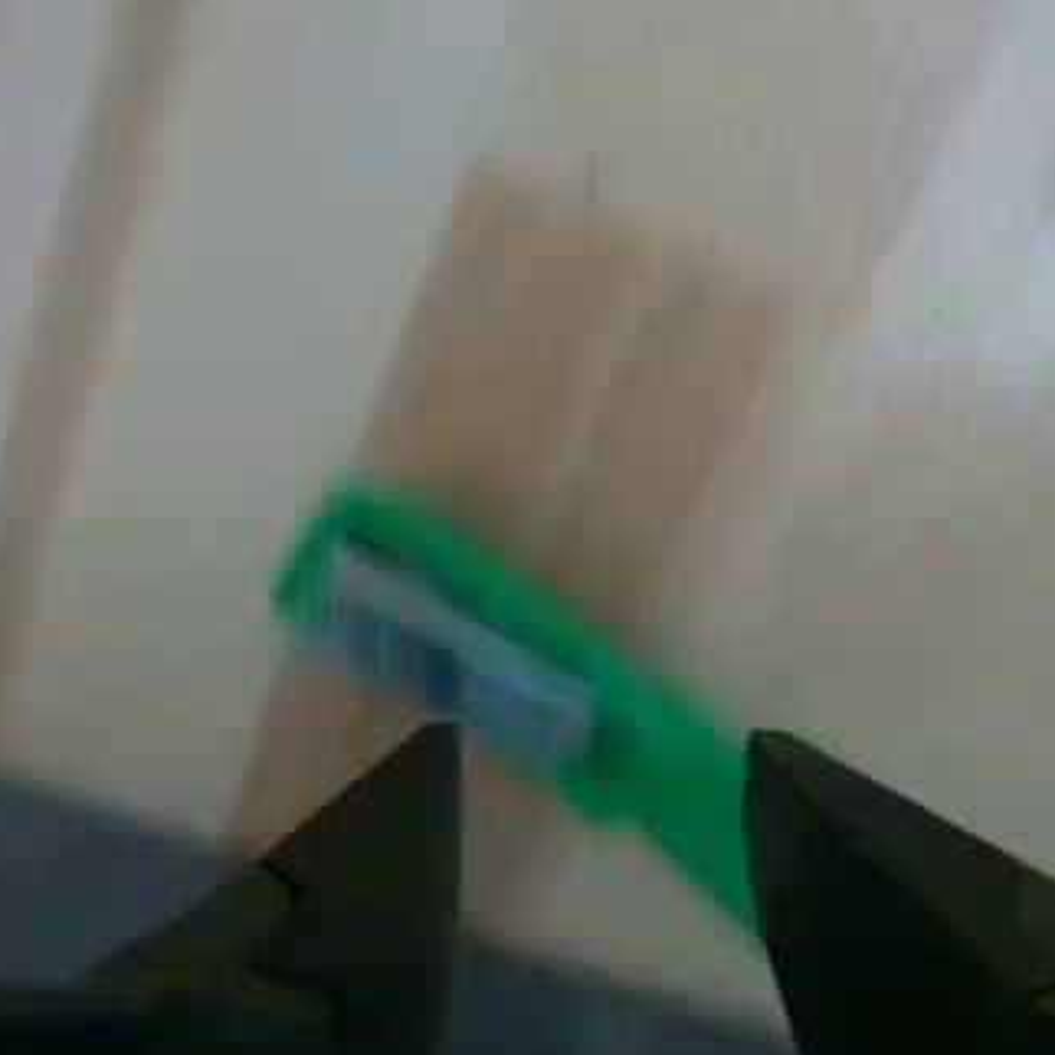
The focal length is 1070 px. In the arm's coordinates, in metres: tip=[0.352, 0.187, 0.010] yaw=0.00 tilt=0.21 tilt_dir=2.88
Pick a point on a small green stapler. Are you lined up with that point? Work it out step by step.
Small green stapler: pixel (502, 683)
Where the gripper would land: (620, 724)
Offset right in the image ≈ -0.012 m
Offset up in the image ≈ 0.007 m
Image right, in the arm's axes = (cos(yaw), sin(yaw)) = (cos(0.00), sin(0.00)) = (1.000, 0.000)
Image up, in the arm's axes = (-sin(yaw), cos(yaw)) = (0.000, 1.000)
Move = offset right × image right + offset up × image up = -0.012 × (1.000, 0.000) + 0.007 × (0.000, 1.000) = (-0.012, 0.007) m
Goal = tip + move = (0.352, 0.187) + (-0.012, 0.007) = (0.340, 0.194) m
Length of the move = √((-0.012)² + 0.007²) = 0.014 m
Lined up (within 0.02 m)? 0.014 < 0.02, so yes
